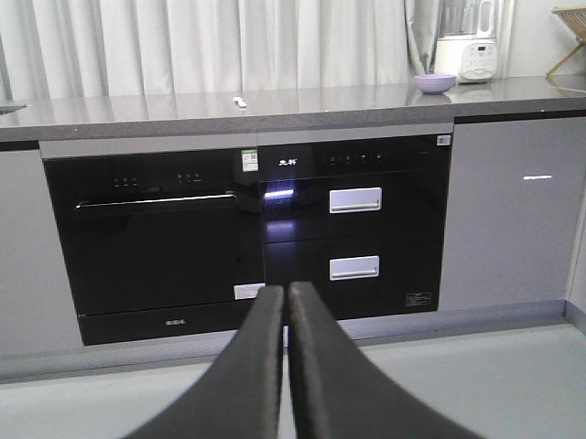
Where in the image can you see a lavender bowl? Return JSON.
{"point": [435, 82]}
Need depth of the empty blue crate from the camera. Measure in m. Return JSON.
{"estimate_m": null}
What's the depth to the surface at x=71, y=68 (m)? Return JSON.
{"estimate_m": 1.80}
